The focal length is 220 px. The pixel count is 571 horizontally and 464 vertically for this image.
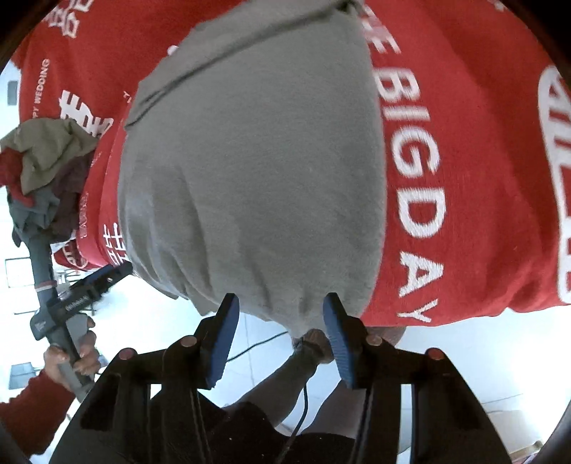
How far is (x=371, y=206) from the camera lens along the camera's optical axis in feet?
0.390

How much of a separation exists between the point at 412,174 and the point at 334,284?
0.088m

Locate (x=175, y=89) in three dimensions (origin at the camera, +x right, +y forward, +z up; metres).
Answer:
(-0.146, 0.225, 0.214)

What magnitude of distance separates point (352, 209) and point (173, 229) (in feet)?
0.553

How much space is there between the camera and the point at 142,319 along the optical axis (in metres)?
1.451

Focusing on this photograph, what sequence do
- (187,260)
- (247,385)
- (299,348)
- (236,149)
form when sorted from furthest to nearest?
(247,385)
(299,348)
(187,260)
(236,149)

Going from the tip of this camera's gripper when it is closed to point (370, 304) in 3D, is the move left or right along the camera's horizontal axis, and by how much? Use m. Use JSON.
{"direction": "right", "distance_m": 0.062}

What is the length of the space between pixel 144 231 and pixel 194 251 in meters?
0.107

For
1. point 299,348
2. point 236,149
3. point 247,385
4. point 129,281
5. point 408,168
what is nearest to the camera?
point 408,168

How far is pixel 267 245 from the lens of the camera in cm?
16.1

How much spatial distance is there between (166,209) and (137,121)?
0.237m

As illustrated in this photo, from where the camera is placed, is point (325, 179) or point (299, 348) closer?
point (325, 179)

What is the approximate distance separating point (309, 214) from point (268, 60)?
146 millimetres

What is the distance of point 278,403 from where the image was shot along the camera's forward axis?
390 mm

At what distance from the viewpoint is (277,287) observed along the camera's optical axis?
6.61 inches

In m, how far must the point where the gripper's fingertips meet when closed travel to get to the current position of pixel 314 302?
0.039

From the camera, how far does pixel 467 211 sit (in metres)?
0.098

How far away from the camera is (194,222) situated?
0.191 metres

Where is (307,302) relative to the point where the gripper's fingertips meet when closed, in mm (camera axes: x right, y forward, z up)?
(20, 32, -8)

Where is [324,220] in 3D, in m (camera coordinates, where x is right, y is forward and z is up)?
(0.027, 0.136, 0.014)

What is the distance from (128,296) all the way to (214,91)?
79.26 inches

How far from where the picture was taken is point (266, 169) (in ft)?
0.487

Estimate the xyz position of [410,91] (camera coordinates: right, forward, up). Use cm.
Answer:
(8.8, 10.3, 10.2)

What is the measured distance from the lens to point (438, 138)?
0.326ft

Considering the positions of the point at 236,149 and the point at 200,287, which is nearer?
the point at 236,149

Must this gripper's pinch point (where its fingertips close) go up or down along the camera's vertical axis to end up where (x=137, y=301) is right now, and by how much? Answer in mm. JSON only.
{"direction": "down", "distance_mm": 437}
